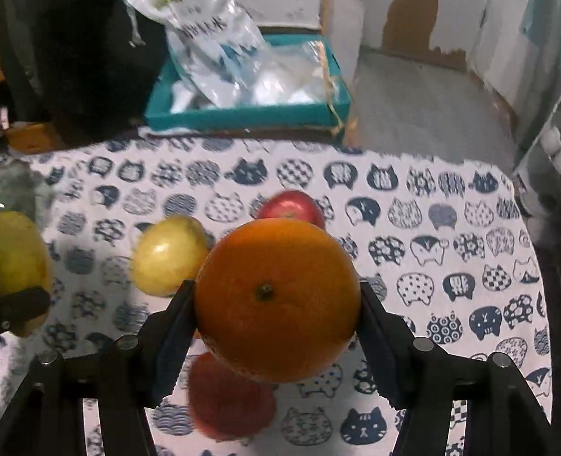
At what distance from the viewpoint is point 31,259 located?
121 millimetres

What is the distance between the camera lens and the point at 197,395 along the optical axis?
0.163 meters

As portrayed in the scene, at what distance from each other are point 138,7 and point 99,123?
514 millimetres

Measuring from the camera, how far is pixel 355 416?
0.203 metres

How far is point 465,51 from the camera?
118.6cm

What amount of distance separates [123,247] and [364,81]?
1216 mm

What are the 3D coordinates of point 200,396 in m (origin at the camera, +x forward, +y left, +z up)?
(0.162, 0.052, -0.112)

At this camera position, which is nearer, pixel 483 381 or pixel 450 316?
pixel 483 381

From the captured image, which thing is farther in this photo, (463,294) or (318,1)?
(318,1)

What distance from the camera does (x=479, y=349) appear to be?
22.0 cm

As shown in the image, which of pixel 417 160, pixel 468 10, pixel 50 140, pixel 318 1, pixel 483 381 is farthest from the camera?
pixel 468 10

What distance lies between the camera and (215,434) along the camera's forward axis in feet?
0.502

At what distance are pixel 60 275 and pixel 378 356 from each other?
31.7cm

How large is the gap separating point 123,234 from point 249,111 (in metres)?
0.270

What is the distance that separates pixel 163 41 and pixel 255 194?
442 millimetres

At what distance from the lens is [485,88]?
1.180 m

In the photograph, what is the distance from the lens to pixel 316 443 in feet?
0.616

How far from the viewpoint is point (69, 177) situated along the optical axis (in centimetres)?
32.0

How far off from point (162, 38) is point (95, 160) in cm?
34.1

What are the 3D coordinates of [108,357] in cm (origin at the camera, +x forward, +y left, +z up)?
(6.4, 4.7, -3.7)

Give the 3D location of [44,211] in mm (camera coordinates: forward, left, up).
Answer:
(300, 326, 18)

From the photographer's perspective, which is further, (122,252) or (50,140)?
(50,140)

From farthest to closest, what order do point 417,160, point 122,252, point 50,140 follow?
point 50,140
point 417,160
point 122,252
